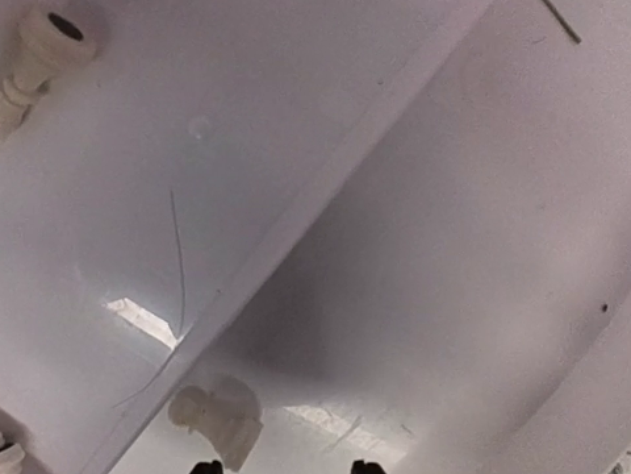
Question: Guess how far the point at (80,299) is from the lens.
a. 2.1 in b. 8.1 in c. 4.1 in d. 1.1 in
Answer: c. 4.1 in

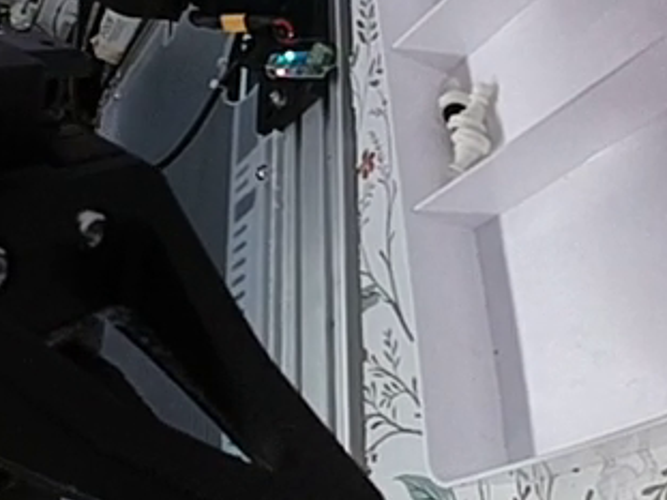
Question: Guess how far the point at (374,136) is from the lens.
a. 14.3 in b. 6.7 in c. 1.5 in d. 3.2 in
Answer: a. 14.3 in

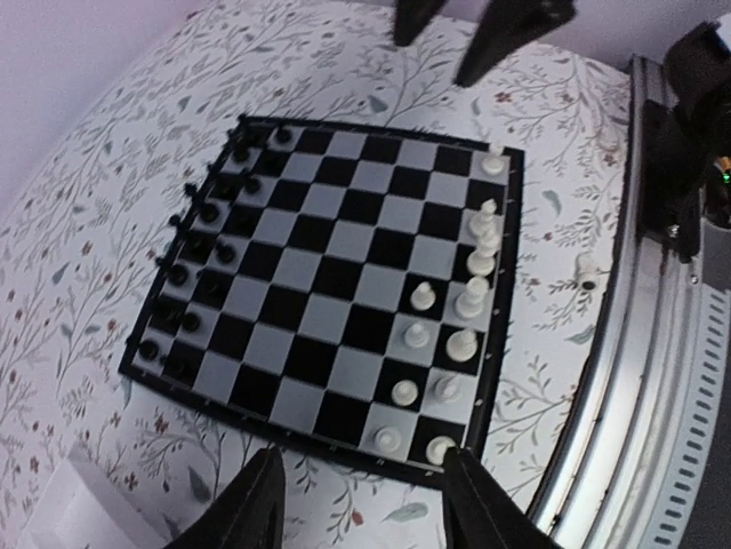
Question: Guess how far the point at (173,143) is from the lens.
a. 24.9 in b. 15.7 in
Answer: b. 15.7 in

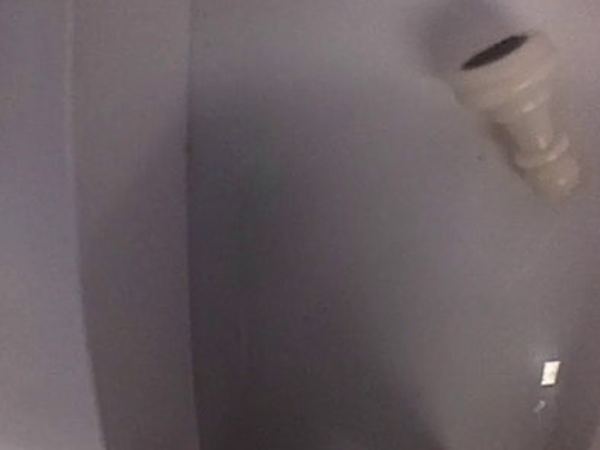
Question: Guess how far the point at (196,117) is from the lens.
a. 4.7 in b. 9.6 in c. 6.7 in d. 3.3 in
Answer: d. 3.3 in

